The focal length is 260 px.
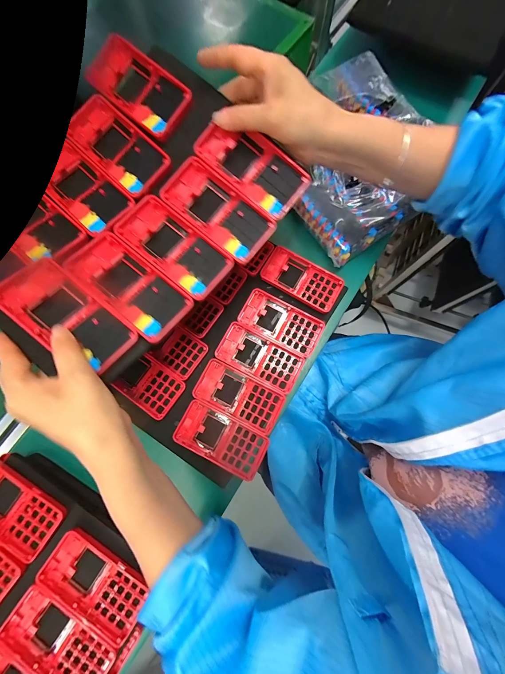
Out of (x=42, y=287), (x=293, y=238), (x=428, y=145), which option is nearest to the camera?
(x=42, y=287)

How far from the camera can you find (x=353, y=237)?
15.73 inches

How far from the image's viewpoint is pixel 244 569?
25.3cm

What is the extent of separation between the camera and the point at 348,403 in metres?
0.37

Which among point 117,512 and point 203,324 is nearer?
point 117,512

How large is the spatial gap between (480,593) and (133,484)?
236 mm

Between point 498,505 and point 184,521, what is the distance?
24.5 centimetres

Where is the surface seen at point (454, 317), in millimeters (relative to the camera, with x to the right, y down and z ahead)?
(864, -83, 1115)

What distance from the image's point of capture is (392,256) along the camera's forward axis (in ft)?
3.60

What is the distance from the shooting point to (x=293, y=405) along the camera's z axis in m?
0.45

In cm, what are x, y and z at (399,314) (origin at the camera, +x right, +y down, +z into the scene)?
(60.7, -9.5, 108.0)

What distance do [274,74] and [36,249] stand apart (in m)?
0.30

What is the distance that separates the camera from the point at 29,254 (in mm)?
272

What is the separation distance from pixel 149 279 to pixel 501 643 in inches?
13.51

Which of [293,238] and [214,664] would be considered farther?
[293,238]

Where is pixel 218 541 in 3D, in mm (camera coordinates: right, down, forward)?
(-33, 203, 259)

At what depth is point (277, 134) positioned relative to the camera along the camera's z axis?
0.897ft

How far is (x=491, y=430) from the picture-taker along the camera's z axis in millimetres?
175

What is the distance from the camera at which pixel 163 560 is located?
218 millimetres

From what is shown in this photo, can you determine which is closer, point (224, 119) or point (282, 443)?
point (224, 119)

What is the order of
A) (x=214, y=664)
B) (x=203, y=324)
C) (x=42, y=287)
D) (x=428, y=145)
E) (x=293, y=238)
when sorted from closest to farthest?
1. (x=214, y=664)
2. (x=42, y=287)
3. (x=428, y=145)
4. (x=203, y=324)
5. (x=293, y=238)

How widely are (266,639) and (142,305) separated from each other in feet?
0.95

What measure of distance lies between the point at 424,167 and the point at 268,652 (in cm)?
47.2
